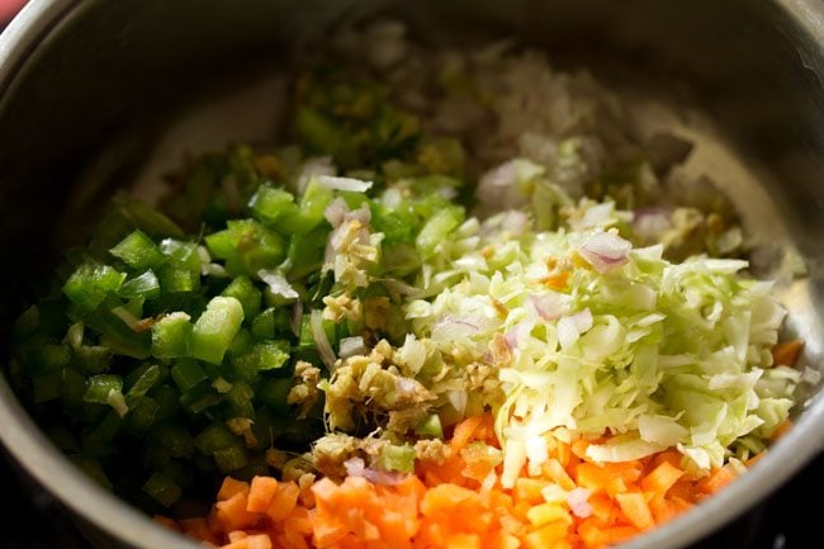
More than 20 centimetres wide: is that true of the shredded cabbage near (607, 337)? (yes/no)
No.
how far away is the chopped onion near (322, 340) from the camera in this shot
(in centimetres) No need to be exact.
29 centimetres.
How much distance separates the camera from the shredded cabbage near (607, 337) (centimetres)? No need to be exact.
28 centimetres.
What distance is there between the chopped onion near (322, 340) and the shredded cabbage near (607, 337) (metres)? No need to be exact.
0.06 metres.
